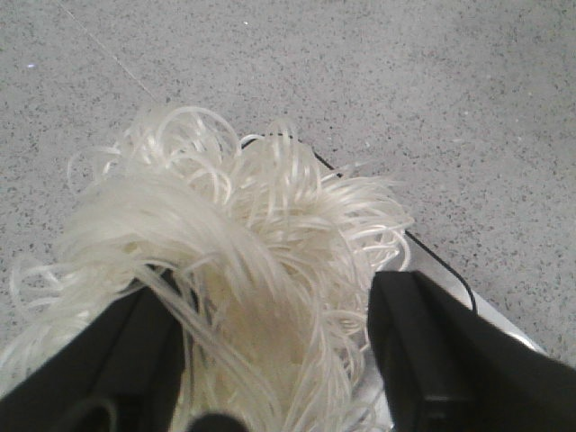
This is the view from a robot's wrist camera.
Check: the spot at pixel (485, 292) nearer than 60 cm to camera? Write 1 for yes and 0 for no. 1
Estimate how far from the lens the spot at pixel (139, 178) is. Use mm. About 145 mm.
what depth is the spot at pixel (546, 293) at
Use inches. 9.4 in, roughly.
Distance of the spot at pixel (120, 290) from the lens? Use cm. The depth is 11.5 cm.
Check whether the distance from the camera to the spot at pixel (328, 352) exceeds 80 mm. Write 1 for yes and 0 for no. 1
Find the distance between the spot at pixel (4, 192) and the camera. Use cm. 25.4 cm.
